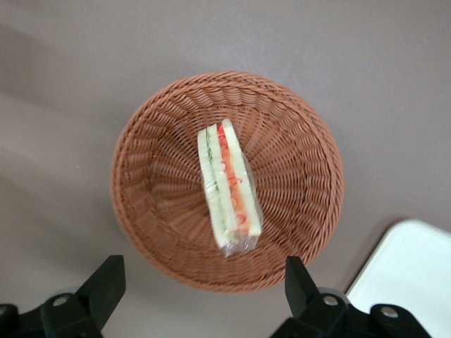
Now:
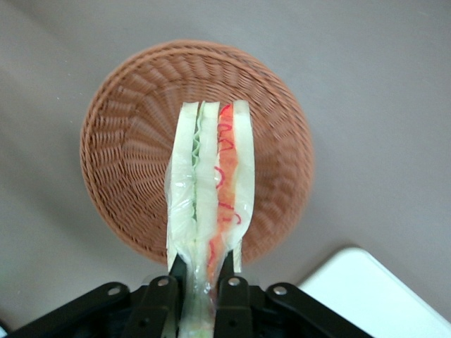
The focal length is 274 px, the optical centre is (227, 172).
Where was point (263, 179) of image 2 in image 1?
[294, 182]
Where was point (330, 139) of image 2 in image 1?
[347, 124]
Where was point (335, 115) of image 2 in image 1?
[344, 100]
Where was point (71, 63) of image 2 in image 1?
[82, 131]
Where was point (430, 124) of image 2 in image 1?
[442, 78]
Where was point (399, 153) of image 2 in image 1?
[419, 117]
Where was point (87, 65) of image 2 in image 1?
[96, 129]
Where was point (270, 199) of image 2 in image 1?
[307, 200]
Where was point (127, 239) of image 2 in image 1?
[182, 278]
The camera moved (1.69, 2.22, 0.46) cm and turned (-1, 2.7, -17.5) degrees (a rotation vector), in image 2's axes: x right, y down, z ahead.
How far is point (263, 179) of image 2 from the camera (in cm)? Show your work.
Same point in image 1: (294, 182)
Lens distortion: small
Corrected for the turn = (294, 182) rotated by (1, -2.7, 17.5) degrees = (275, 195)
Shift in y = 195 - 179 = 16 px
Pixels from centre = 195 - 172 = 23 px
Depth = (focal length * move down - pixels from centre * move ahead) / shift = (274 * 2.22 - 23 * 0.46) / 16 = (608.28 - 10.58) / 16 = 597.7 / 16 = 37.4 cm
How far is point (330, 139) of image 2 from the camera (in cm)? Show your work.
Same point in image 1: (347, 124)
Lens distortion: small
Corrected for the turn = (347, 124) rotated by (1, -2.7, 17.5) degrees = (342, 156)
Shift in y = 156 - 139 = 17 px
Pixels from centre = 156 - 172 = -16 px
Depth = (focal length * move down - pixels from centre * move ahead) / shift = (274 * 2.22 - (-16) * 0.46) / 17 = (608.28 - (-7.36)) / 17 = 615.64 / 17 = 36.2 cm
